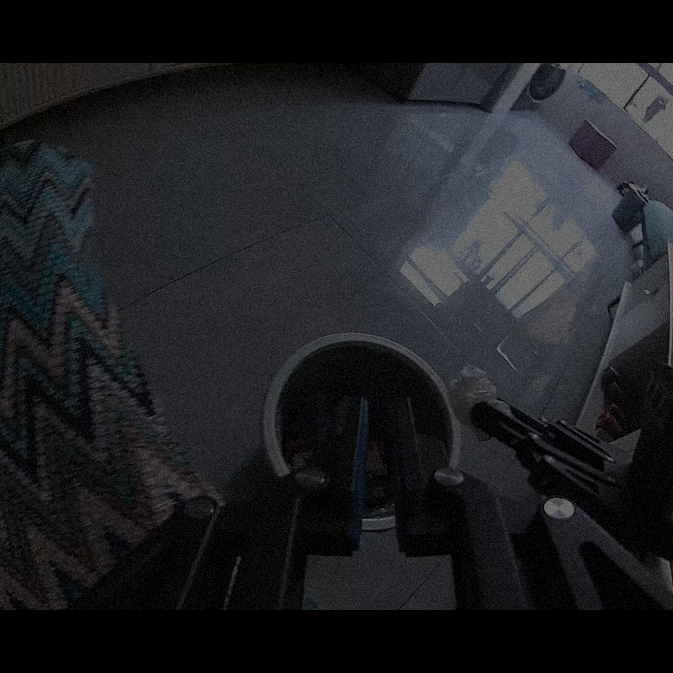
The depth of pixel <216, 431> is 60.1 cm.
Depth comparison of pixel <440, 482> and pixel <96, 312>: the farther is pixel <96, 312>.
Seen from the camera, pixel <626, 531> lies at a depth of 12.3 cm.
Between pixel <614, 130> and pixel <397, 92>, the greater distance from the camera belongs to pixel <614, 130>.
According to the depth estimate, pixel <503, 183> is 143.7 cm from the camera.
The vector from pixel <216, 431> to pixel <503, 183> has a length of 156.7 cm.
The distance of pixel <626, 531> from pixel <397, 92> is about 197.2 cm.
